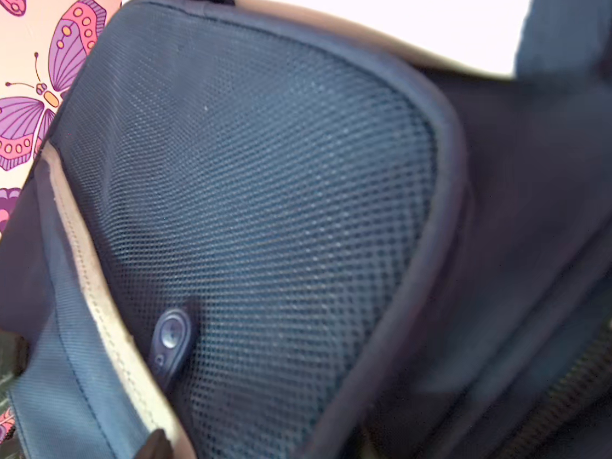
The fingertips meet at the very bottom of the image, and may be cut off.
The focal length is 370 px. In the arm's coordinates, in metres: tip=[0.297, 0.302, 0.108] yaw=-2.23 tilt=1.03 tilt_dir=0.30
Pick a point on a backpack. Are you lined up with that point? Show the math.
Backpack: pixel (256, 192)
Where the gripper would land, going straight down: (262, 452)
Gap right in the picture: about -0.003 m
Gap up in the picture: about 0.062 m
Picture right, in the arm's axes = (cos(yaw), sin(yaw)) = (cos(-2.23), sin(-2.23)) = (-0.612, -0.790)
Picture up, in the arm's axes = (-sin(yaw), cos(yaw)) = (0.790, -0.612)
Move = gap right * picture right + gap up * picture up = -0.003 * (-0.612, -0.790) + 0.062 * (0.790, -0.612) = (0.051, -0.036) m
Goal = tip + move = (0.297, 0.302) + (0.051, -0.036) = (0.348, 0.266) m
Distance to move = sqrt(0.051^2 + (-0.036)^2) = 0.062 m
Lined up (within 0.02 m)? 0.062 >= 0.02, so no
